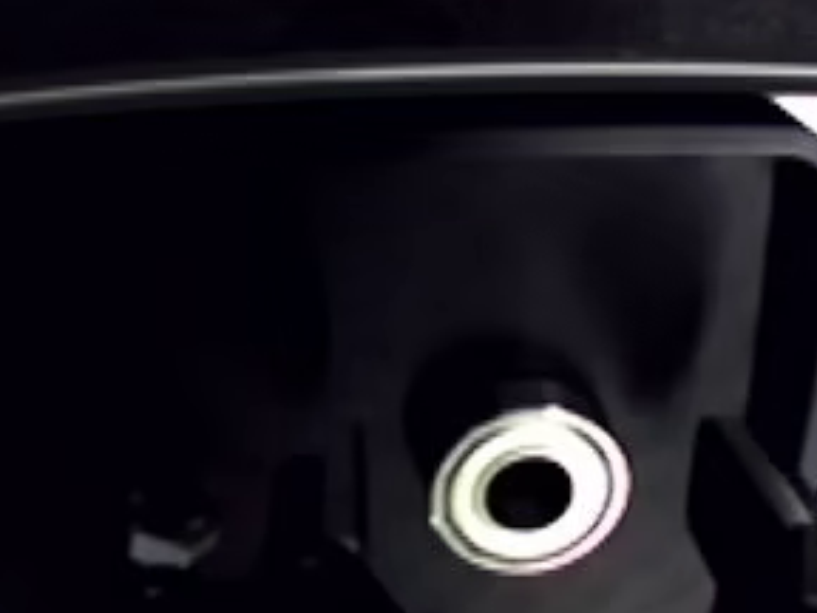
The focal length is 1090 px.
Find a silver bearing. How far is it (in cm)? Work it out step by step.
Pixel: (546, 446)
Opposite edges: (463, 559), (595, 427)
Apparent span = sqrt((595 - 463)**2 + (559 - 427)**2) = 187 px
True span ~ 3.3 cm
Depth = focal length * true span / apparent span = 1090 * 3.3 / 187 = 19.2 cm
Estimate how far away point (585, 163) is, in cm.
16.4
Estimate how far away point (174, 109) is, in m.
0.16
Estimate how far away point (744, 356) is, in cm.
18.1
